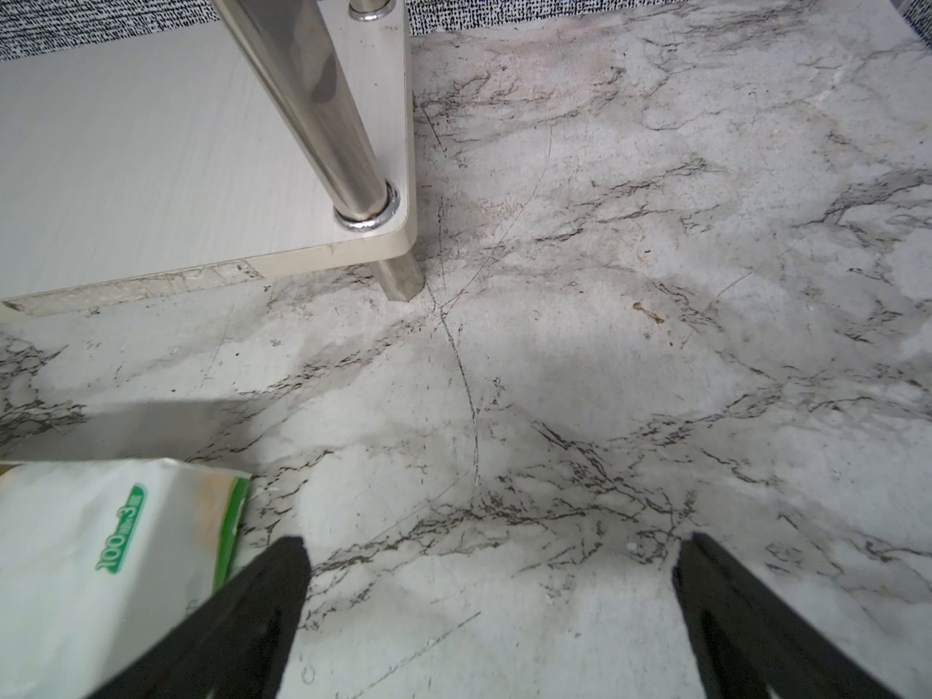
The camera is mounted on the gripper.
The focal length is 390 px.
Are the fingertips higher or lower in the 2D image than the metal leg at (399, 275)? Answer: lower
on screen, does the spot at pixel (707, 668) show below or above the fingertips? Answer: below
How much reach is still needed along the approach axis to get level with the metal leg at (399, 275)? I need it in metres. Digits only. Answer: 0.148
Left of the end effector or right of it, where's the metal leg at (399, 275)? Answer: left
